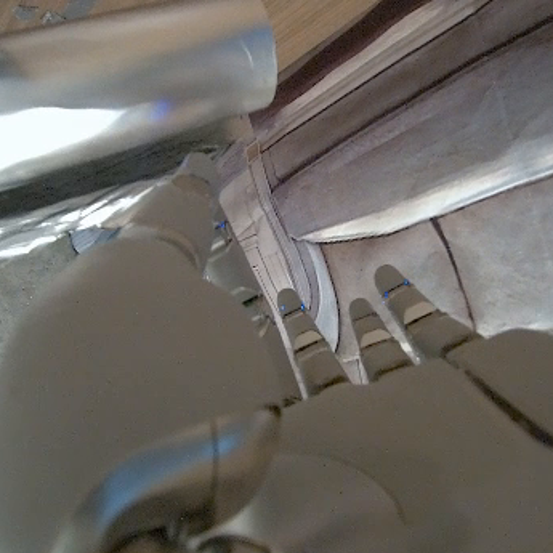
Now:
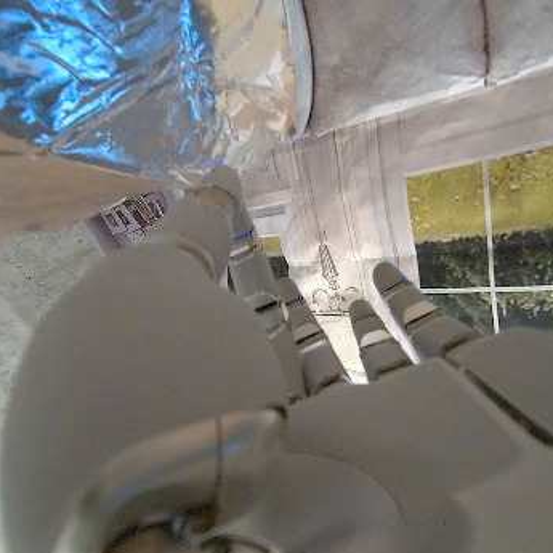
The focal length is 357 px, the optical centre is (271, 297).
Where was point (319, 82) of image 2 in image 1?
[344, 323]
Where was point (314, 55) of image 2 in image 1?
[339, 305]
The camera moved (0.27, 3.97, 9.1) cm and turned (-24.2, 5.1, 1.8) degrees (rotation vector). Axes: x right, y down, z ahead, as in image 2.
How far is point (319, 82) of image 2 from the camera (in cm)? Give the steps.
Same point in image 1: (344, 323)
Lens distortion: small, but non-square pixels can throw off triangulation
Depth by eye ≈ 41.4 cm
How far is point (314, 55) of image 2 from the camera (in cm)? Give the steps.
Same point in image 1: (339, 305)
Lens distortion: small, but non-square pixels can throw off triangulation
Depth by eye ≈ 40.1 cm
